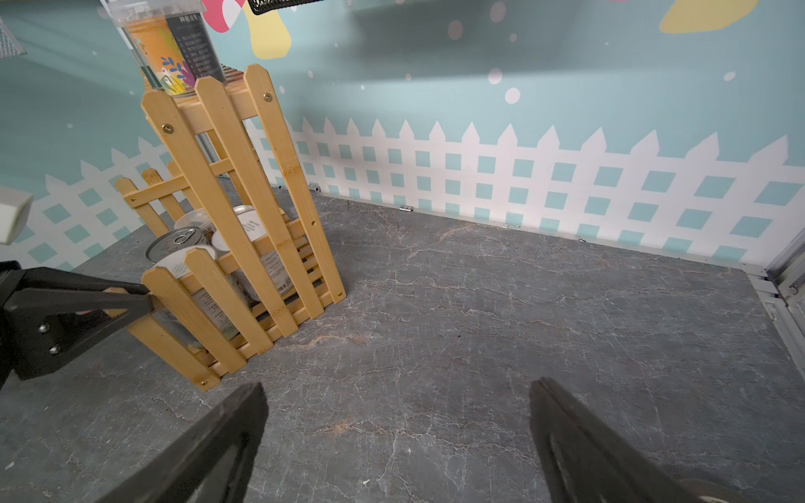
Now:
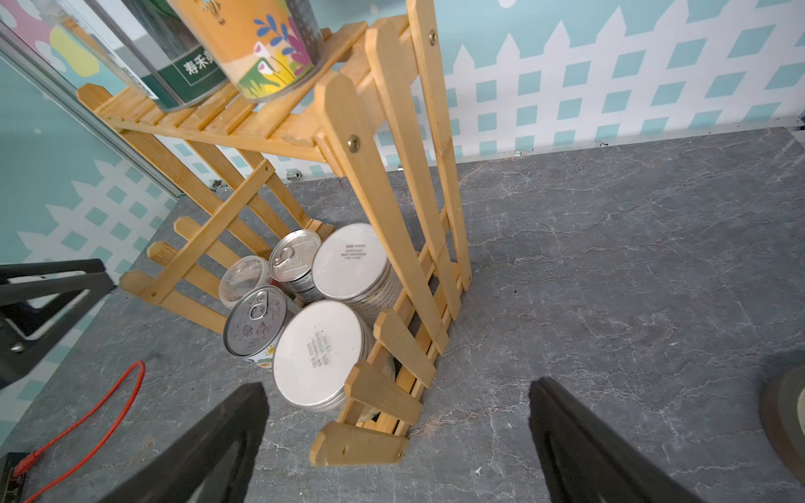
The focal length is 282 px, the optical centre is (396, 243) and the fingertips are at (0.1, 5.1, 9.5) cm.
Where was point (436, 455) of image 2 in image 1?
[334, 455]
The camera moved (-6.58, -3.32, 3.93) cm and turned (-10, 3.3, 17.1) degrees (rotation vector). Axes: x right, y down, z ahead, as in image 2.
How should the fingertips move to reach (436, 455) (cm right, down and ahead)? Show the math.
Same point in image 1: (334, 455)
Lens distortion: small, but non-square pixels can throw off triangulation
Estimated depth: about 28.0 cm
Right of the camera: about 4.0 cm
Down from the camera: about 19.7 cm
Offset = (right, down, depth) - fingertips = (4.0, 19.7, 28.0) - (0.1, 5.1, 9.5) = (3.9, 14.6, 18.5) cm
Between the fingers? no
